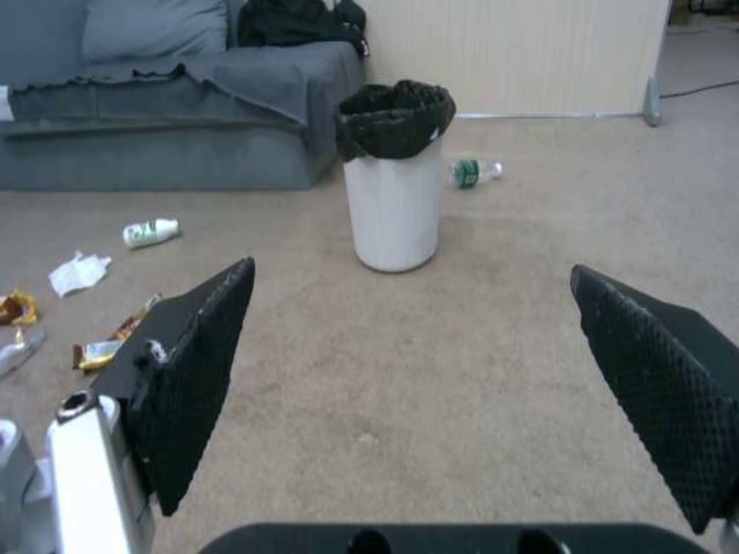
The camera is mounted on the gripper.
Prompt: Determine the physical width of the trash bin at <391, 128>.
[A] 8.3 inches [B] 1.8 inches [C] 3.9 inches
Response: A

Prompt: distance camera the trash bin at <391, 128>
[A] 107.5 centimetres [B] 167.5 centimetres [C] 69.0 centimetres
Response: C

